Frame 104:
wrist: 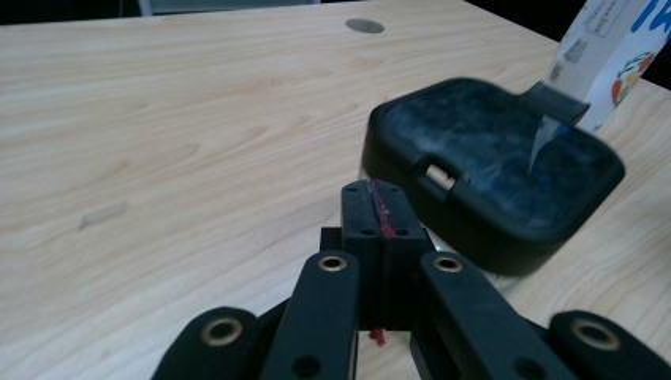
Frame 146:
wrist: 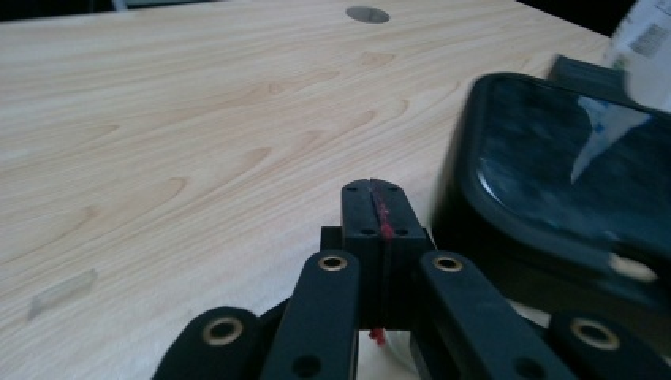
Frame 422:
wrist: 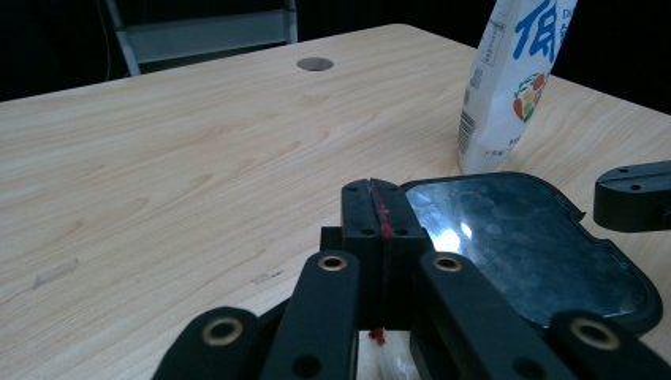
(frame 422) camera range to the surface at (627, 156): 0.320 metres.
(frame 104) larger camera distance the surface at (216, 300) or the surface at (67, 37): The surface at (67, 37).
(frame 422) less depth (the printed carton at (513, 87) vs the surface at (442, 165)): The printed carton at (513, 87).
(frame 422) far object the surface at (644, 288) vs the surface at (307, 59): The surface at (307, 59).
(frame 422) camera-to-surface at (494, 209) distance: 0.111 metres.
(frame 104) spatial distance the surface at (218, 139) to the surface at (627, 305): 0.260 metres.
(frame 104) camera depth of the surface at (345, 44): 0.377 metres.
